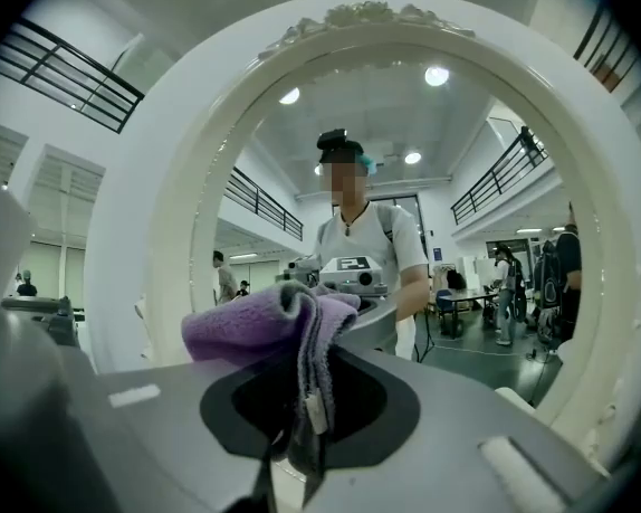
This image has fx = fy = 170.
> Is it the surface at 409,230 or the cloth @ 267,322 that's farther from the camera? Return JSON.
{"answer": "surface at 409,230"}
